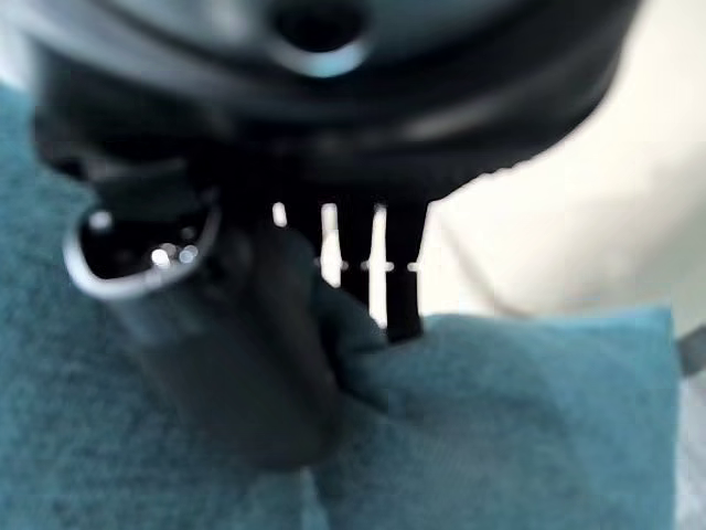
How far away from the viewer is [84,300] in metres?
0.07

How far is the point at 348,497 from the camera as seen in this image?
0.285 ft

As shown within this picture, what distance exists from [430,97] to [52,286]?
0.09 metres

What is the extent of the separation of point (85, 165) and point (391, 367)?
0.08 m

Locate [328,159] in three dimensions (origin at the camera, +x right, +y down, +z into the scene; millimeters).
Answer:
(-4, -22, 62)

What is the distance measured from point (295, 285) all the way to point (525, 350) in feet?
0.27

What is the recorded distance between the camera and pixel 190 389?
0.07 m

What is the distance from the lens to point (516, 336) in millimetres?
114

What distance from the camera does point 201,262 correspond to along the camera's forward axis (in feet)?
0.20

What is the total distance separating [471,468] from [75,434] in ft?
0.32

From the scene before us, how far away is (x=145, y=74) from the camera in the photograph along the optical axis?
4.9cm

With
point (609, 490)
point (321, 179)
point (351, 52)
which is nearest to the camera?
point (351, 52)

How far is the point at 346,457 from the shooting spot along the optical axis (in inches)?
3.50

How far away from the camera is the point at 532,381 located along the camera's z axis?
0.362 ft

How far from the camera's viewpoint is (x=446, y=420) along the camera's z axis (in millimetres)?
98

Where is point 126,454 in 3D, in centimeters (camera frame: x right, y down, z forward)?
(-4.9, 3.9, 7.3)

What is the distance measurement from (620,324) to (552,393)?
5.7cm

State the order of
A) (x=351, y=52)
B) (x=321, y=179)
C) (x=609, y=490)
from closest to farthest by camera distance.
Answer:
1. (x=351, y=52)
2. (x=321, y=179)
3. (x=609, y=490)

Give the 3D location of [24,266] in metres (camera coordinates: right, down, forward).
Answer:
(-0.069, -0.002, 0.070)

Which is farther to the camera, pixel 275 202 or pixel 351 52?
pixel 275 202

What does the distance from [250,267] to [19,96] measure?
0.173 feet
